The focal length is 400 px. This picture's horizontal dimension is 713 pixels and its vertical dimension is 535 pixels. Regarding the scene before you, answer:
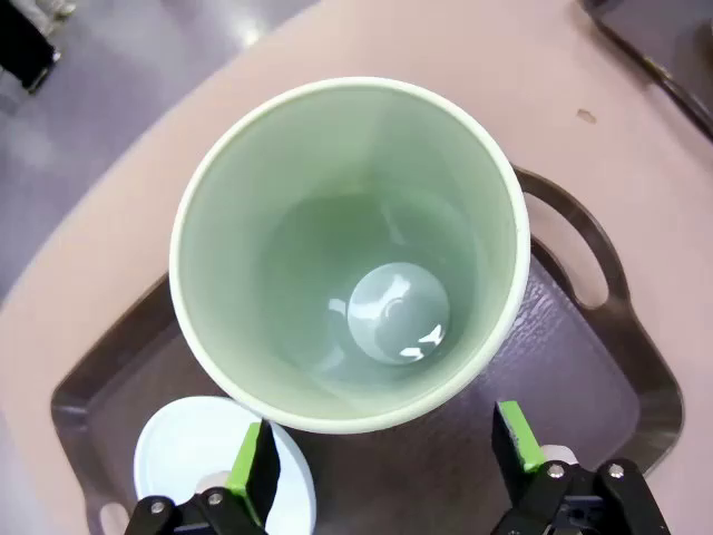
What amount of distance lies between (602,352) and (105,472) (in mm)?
358

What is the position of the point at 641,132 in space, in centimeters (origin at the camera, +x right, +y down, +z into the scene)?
(23.9, -11.8, 25.4)

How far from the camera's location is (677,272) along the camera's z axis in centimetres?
23.2

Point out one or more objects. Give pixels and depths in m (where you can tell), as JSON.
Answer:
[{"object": "green cup", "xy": [347, 251]}, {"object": "blue bowl", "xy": [206, 457], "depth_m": 0.213}]

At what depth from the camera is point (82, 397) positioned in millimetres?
247

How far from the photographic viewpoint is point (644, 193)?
0.806ft

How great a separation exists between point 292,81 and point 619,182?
0.259 meters

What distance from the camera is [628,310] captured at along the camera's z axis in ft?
0.719

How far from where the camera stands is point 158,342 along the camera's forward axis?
0.819 ft

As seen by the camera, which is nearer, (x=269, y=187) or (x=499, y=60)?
(x=269, y=187)

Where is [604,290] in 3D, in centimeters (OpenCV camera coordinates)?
(17.2, 0.9, 23.5)

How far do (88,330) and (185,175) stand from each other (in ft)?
0.448

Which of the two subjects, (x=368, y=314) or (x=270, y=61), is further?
(x=270, y=61)

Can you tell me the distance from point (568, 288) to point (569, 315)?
1.8cm

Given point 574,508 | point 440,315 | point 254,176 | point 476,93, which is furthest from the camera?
point 476,93

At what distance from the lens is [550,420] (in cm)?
22.0

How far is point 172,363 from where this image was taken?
9.69 inches

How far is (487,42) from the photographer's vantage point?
0.913 feet
